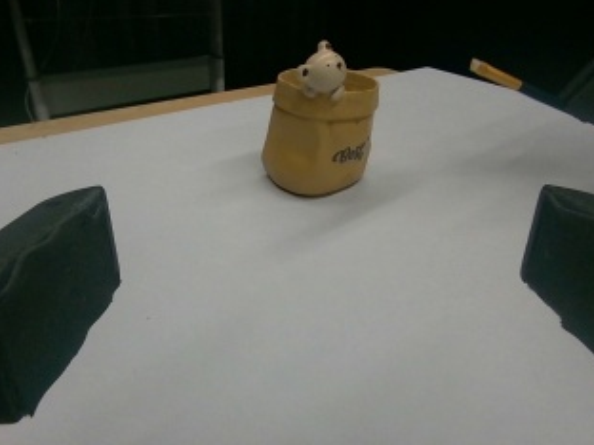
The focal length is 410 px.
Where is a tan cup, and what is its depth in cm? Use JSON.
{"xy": [315, 154], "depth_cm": 29.1}
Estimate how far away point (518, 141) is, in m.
0.435
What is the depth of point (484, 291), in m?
0.234
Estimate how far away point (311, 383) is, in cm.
17.8
